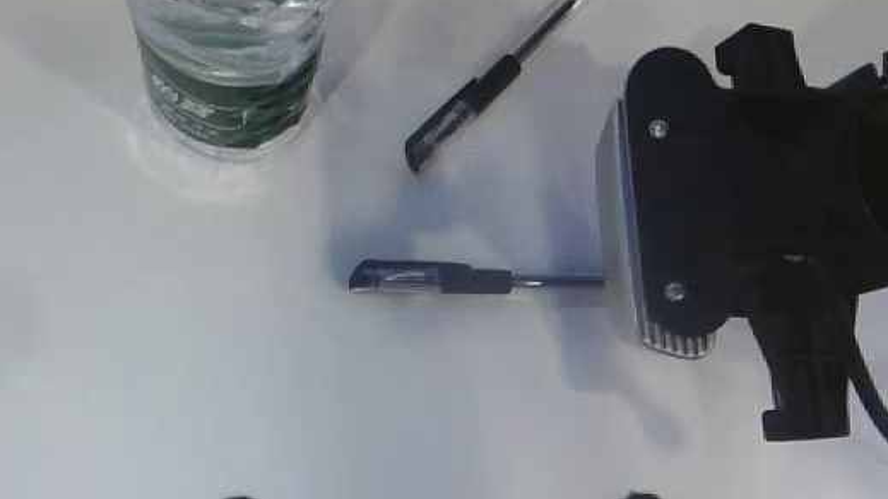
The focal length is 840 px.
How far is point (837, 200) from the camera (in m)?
0.231
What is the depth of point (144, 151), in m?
0.329
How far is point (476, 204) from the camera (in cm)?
36.0
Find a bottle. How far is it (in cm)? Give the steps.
Pixel: (228, 46)
Edge pixels: (141, 51), (320, 51)
Size in the image = 320 - 141 = 179 px
Actual size: about 5.5 cm
Depth = focal length * actual size / size in the image = 840 * 5.5 / 179 = 25.8 cm
